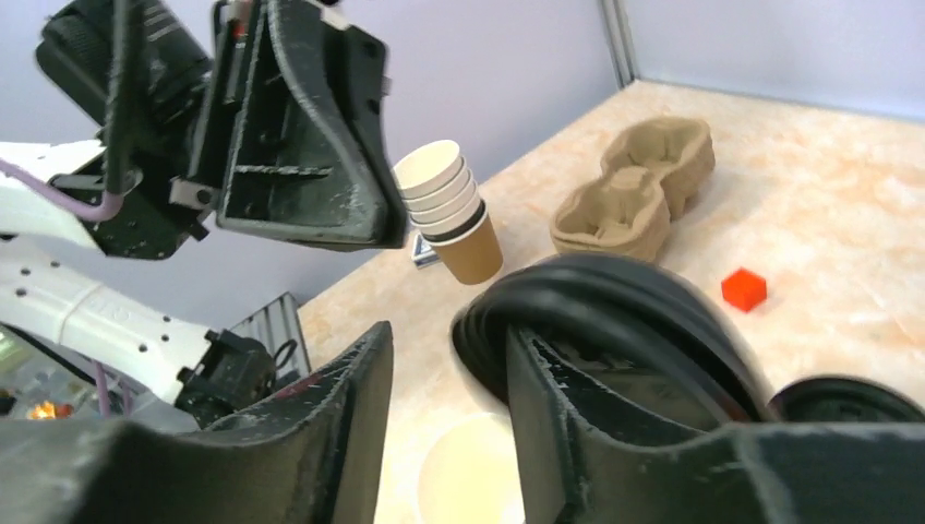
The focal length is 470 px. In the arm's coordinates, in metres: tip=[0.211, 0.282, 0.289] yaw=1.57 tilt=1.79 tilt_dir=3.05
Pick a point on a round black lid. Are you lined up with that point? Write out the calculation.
Round black lid: at (824, 399)
Where the gripper would land, going straight down: (464, 354)
Offset right in the image ≈ 0.174 m
Offset up in the image ≈ 0.097 m, ignoring height (the point only appears below the landing spot because of the viewpoint)
Image right, in the arm's axes = (cos(yaw), sin(yaw)) = (cos(1.57), sin(1.57)) = (0.001, 1.000)
Image up, in the arm's axes = (-sin(yaw), cos(yaw)) = (-1.000, 0.001)
Move = offset right * image right + offset up * image up = 0.174 * (0.001, 1.000) + 0.097 * (-1.000, 0.001) = (-0.097, 0.174) m
New position = tip + move = (0.211, 0.282) + (-0.097, 0.174) = (0.114, 0.456) m
Distance to move = sqrt((-0.097)^2 + 0.174^2) = 0.199 m
Lined up (within 0.02 m)? 0.199 >= 0.02, so no
